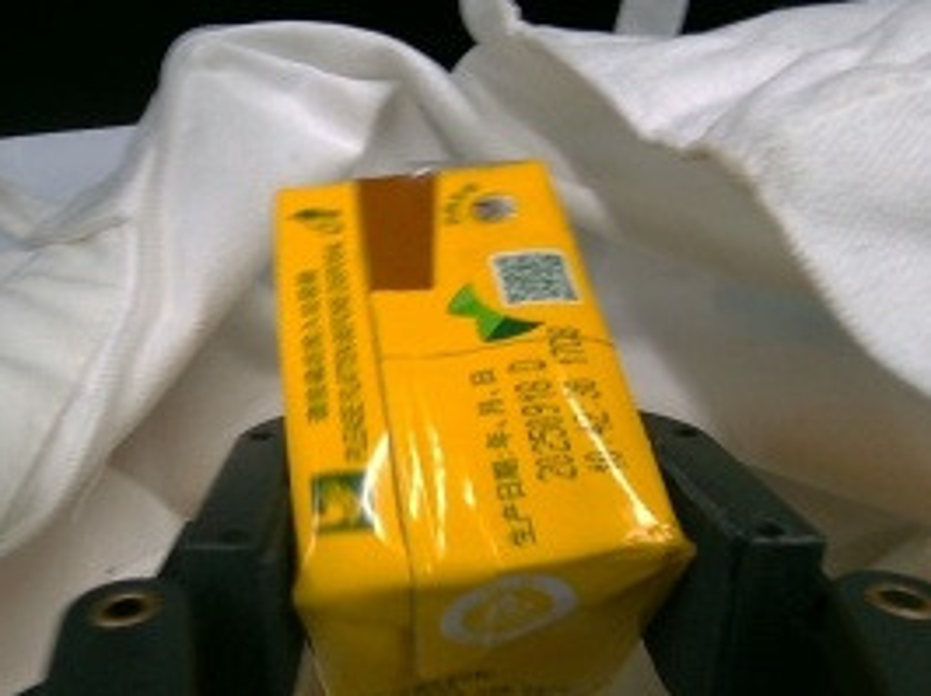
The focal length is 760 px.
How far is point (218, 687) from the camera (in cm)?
7.0
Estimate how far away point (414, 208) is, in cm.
8.9
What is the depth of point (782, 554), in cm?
6.6
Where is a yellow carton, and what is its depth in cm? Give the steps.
Position in the image: (498, 550)
Edges: (299, 515), (636, 410)
Size in the image = √((636 - 299)² + (515 - 410)²) = 353 px
Real size ≈ 3.3 cm
Distance = focal length · real size / size in the image = 760 · 3.3 / 353 = 7.1 cm
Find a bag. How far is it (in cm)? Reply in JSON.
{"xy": [848, 169], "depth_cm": 8.0}
